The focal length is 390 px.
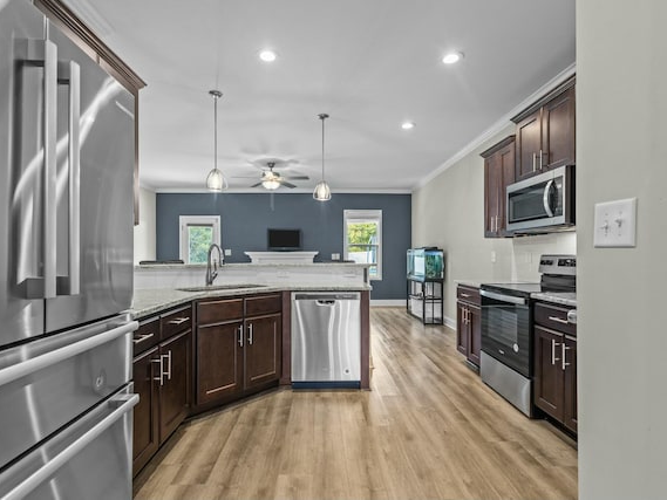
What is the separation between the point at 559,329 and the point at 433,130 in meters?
3.08

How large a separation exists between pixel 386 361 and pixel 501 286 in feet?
5.13

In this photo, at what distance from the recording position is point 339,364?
3.34m

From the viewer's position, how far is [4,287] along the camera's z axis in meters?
0.78

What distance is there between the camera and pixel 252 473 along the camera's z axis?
2047 millimetres

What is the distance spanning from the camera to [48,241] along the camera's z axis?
0.84 metres

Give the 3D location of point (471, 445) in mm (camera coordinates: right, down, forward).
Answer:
(837, 1187, 2360)

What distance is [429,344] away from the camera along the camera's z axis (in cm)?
502

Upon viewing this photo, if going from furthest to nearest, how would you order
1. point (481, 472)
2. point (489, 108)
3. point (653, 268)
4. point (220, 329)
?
point (489, 108) > point (220, 329) > point (481, 472) > point (653, 268)

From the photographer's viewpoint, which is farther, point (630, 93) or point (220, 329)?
point (220, 329)

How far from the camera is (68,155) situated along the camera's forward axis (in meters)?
0.93

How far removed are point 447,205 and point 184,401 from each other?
519cm

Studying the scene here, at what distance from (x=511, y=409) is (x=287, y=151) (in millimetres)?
4414

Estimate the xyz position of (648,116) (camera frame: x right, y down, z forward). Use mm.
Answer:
(641, -272, 794)

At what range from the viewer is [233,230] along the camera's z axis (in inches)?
351

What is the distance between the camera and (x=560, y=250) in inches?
138

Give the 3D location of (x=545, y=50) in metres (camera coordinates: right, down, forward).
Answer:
(1.57, -1.47, 2.88)

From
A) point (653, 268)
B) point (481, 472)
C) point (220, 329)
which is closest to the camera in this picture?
point (653, 268)

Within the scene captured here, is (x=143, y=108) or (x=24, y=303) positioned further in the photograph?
(x=143, y=108)

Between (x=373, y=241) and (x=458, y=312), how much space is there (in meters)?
4.72

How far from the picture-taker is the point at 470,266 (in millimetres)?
5502

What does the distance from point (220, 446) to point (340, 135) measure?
12.6ft

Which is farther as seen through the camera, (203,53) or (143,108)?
(143,108)
